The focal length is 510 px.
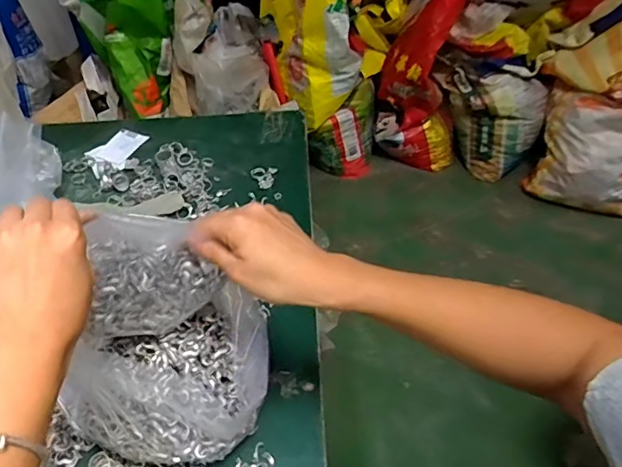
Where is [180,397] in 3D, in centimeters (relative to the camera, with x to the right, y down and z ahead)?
(-11.6, 14.5, 43.4)

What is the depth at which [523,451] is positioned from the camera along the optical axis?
1.18m

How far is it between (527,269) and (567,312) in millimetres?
1224

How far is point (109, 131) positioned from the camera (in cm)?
79.9

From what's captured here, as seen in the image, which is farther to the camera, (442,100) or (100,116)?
(442,100)

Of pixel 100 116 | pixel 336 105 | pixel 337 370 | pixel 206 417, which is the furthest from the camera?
pixel 336 105

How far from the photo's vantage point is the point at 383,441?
1.20 meters

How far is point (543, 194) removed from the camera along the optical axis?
178.5 cm

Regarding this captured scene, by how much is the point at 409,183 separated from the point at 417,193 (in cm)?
4.6

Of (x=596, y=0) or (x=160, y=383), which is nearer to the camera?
(x=160, y=383)

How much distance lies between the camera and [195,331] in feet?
1.53

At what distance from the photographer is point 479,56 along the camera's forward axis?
5.709 ft

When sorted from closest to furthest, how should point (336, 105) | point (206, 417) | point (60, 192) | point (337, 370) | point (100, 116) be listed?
point (206, 417) < point (60, 192) < point (337, 370) < point (100, 116) < point (336, 105)

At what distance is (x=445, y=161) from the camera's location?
1845 mm

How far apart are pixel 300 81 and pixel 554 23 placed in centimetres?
83.7

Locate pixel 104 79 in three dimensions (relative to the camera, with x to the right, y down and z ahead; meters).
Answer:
(-0.678, -0.508, 1.594)

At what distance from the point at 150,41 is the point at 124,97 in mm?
200

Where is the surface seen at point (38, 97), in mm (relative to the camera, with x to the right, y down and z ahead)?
(-1118, -561, 1948)

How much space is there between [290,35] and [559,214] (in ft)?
3.32

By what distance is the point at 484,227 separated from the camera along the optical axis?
70.77 inches

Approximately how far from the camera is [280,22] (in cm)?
155.4

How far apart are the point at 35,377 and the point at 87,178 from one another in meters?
0.52

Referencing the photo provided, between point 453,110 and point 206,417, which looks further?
point 453,110
